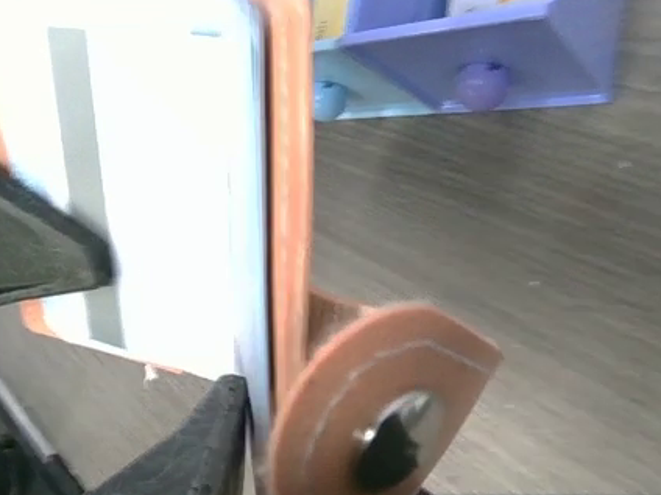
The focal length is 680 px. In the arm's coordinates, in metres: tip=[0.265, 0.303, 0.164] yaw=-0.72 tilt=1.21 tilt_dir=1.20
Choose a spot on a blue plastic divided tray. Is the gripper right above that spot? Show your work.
Blue plastic divided tray: at (523, 55)
Spot straight below the gripper: (533, 417)
Gap right in the picture: about 0.026 m
Gap up in the picture: about 0.117 m
Picture right, in the arm's axes = (cos(yaw), sin(yaw)) = (cos(-0.72), sin(-0.72)) = (0.752, -0.659)
Picture up, in the arm's axes = (-sin(yaw), cos(yaw)) = (0.659, 0.752)
Move = gap right * picture right + gap up * picture up = 0.026 * (0.752, -0.659) + 0.117 * (0.659, 0.752) = (0.097, 0.071) m
Target = tip + move = (0.265, 0.303) + (0.097, 0.071) = (0.362, 0.374) m
Distance to move = sqrt(0.097^2 + 0.071^2) = 0.120 m
Lined up (within 0.02 m)? 0.120 >= 0.02, so no
